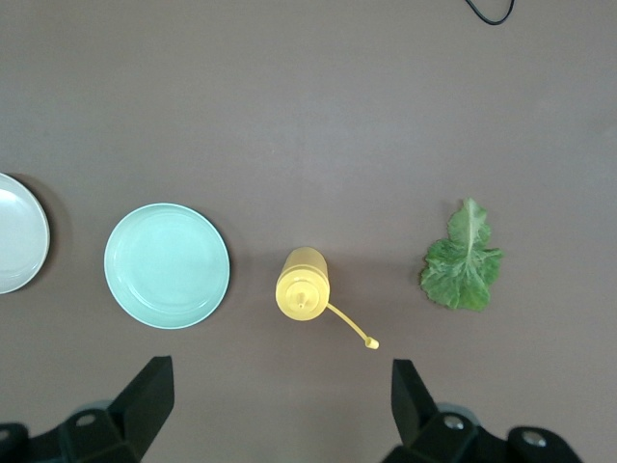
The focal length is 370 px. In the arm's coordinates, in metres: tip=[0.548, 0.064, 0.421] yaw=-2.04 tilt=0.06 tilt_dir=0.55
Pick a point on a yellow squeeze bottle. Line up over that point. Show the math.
Yellow squeeze bottle: at (303, 285)
Going straight down, the gripper lands at: (314, 251)
Gap right in the picture ≈ -0.009 m
Gap up in the picture ≈ -0.019 m
Picture right, in the arm's axes = (cos(yaw), sin(yaw)) = (cos(-2.04), sin(-2.04)) = (-0.452, -0.892)
Picture up, in the arm's axes = (-sin(yaw), cos(yaw)) = (0.892, -0.452)
Move = gap right × picture right + gap up × picture up = -0.009 × (-0.452, -0.892) + (-0.019) × (0.892, -0.452) = (-0.013, 0.017) m
Goal = tip + move = (0.548, 0.064) + (-0.013, 0.017) = (0.535, 0.081) m
Length of the move = √((-0.013)² + 0.017²) = 0.021 m
Lined up already (within 0.02 m)? 0.021 ≥ 0.02, so no
